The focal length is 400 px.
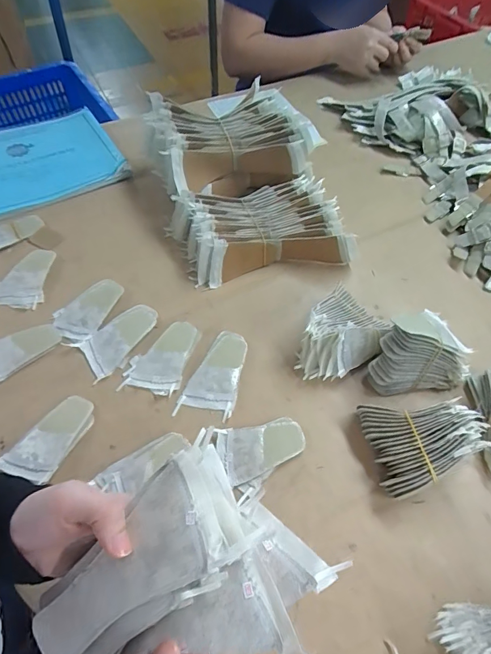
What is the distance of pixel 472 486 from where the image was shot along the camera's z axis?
40.9cm

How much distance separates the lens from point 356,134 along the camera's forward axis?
72.1cm

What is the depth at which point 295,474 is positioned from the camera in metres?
0.410

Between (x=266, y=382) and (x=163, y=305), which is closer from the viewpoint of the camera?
(x=266, y=382)

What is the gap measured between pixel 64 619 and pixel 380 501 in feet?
0.947

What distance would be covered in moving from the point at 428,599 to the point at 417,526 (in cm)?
5.9

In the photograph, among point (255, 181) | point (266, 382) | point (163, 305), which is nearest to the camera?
point (266, 382)

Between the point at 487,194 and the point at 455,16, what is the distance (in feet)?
3.301

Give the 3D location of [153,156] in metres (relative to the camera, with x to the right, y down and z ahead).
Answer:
(-0.136, -0.253, 0.595)

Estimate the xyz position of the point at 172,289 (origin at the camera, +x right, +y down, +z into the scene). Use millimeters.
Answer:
(-97, -50, 535)

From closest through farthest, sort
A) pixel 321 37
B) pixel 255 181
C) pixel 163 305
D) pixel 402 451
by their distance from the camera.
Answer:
pixel 402 451 → pixel 163 305 → pixel 255 181 → pixel 321 37

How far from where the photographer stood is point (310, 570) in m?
0.238

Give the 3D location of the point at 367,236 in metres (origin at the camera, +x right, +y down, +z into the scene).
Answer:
(0.179, -0.132, 0.587)

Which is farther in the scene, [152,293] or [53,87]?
[53,87]

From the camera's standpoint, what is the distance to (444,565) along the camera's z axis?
0.369 m

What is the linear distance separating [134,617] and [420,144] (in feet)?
2.496

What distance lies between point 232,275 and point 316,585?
0.387 m

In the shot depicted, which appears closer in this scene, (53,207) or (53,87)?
(53,207)

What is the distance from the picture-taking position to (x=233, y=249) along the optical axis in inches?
20.66

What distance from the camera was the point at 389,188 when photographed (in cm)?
65.4

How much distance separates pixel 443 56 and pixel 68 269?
912 mm

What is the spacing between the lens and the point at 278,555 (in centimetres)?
24.7

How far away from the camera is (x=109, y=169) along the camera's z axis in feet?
2.099
